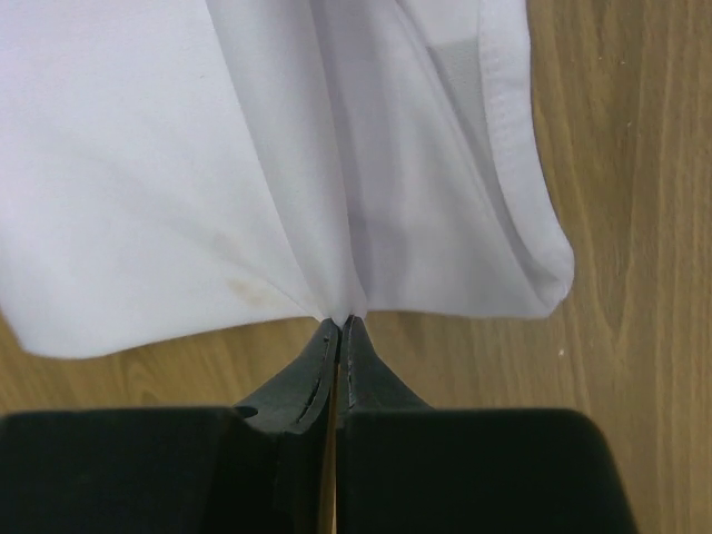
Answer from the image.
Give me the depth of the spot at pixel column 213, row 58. 14.9 cm.
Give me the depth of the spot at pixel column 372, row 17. 13.1 cm.
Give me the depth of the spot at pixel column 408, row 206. 15.0 cm.
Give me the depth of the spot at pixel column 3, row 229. 18.2 cm.
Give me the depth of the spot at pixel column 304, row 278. 16.8 cm.
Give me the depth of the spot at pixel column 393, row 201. 15.1 cm.
